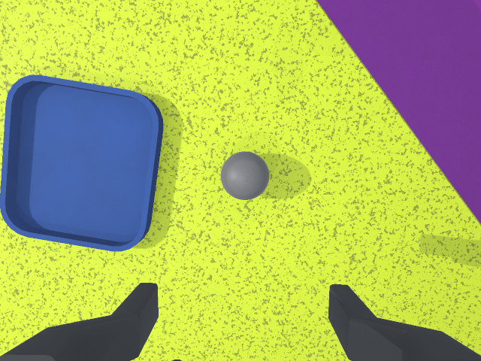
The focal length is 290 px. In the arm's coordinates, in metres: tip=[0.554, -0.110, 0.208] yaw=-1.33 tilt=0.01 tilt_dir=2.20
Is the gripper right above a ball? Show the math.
Ball: pixel (245, 175)
Where the gripper would land: (244, 214)
Error right in the picture ≈ 0.001 m
Error up in the picture ≈ 0.044 m
Picture right, in the arm's axes = (cos(yaw), sin(yaw)) = (cos(-1.33), sin(-1.33)) = (0.238, -0.971)
Picture up, in the arm's axes = (-sin(yaw), cos(yaw)) = (0.971, 0.238)
Move = error right * picture right + error up * picture up = 0.001 * (0.238, -0.971) + 0.044 * (0.971, 0.238) = (0.043, 0.010) m
New position = tip + move = (0.554, -0.110) + (0.043, 0.010) = (0.597, -0.100) m
Distance to move = sqrt(0.043^2 + 0.010^2) = 0.044 m
Lined up (within 0.02 m)? 0.044 >= 0.02, so no
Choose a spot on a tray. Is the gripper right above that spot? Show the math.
Tray: pixel (80, 162)
Where the gripper would land: (244, 214)
Error right in the picture ≈ -0.161 m
Error up in the picture ≈ 0.051 m
Picture right, in the arm's axes = (cos(yaw), sin(yaw)) = (cos(-1.33), sin(-1.33)) = (0.238, -0.971)
Picture up, in the arm's axes = (-sin(yaw), cos(yaw)) = (0.971, 0.238)
Move = error right * picture right + error up * picture up = -0.161 * (0.238, -0.971) + 0.051 * (0.971, 0.238) = (0.011, 0.168) m
New position = tip + move = (0.554, -0.110) + (0.011, 0.168) = (0.565, 0.058) m
Distance to move = sqrt(0.011^2 + 0.168^2) = 0.168 m
Lined up (within 0.02 m)? 0.168 >= 0.02, so no
